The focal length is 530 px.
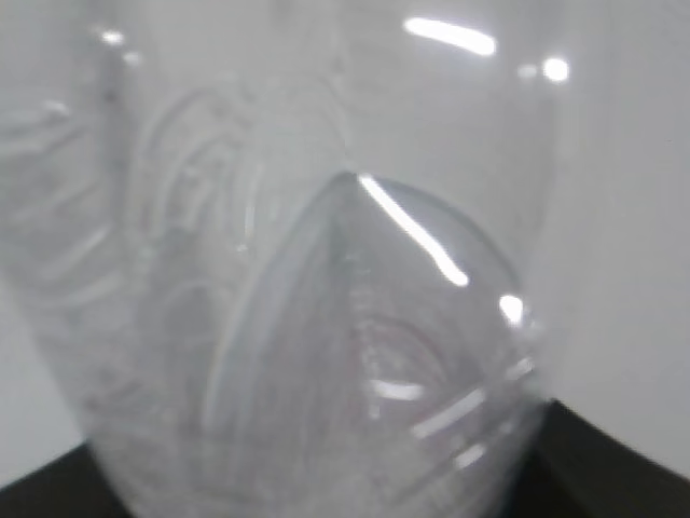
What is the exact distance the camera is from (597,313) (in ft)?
1.19

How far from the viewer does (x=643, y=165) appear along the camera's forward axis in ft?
1.23

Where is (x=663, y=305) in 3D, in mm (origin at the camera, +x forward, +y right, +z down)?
(361, 214, 45)

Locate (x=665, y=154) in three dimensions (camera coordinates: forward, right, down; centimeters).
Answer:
(37.6, 22.4, -6.0)

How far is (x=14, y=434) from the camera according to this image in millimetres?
302

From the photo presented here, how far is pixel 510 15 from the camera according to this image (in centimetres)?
40.4

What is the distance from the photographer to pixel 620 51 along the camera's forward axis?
15.38 inches

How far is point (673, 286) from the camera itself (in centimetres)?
36.2

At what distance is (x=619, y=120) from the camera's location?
0.38m

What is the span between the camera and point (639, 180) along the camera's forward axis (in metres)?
0.37

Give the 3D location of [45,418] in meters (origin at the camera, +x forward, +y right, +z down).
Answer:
(0.312, -0.176, 0.104)

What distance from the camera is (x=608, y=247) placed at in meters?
0.37
